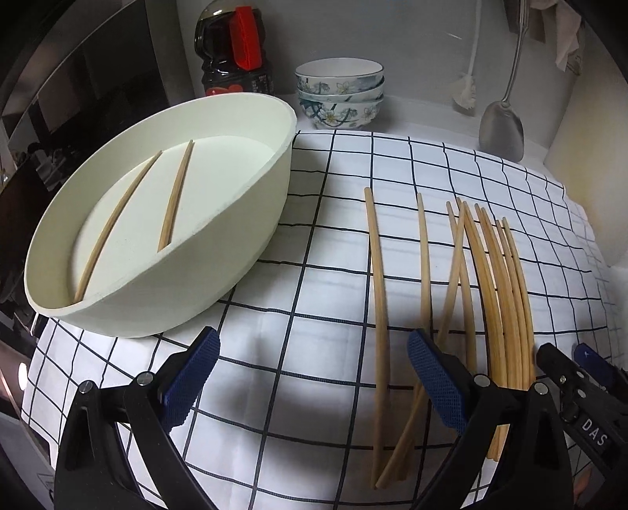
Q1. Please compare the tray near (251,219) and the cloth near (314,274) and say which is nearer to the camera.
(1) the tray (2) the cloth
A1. 1

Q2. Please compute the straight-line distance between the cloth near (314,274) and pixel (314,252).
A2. 2 cm

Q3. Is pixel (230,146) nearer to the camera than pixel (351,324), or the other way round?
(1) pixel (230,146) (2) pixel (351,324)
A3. 2

